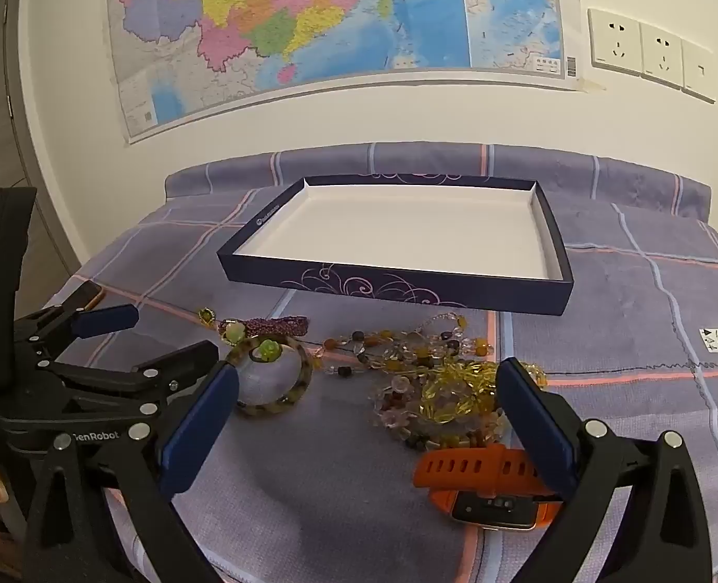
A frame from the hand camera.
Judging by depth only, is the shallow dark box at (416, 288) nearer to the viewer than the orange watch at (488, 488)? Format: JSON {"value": false}
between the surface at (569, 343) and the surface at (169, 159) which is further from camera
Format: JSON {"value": "surface at (169, 159)"}
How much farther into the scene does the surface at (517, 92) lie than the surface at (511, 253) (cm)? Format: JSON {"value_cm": 6.9}
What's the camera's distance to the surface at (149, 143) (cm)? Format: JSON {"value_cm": 58.2}
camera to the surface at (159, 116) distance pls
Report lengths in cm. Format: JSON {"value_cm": 52.6}
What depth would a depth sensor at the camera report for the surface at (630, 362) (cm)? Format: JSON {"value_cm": 15.2}
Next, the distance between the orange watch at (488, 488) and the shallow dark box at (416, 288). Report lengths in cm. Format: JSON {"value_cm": 15.7}
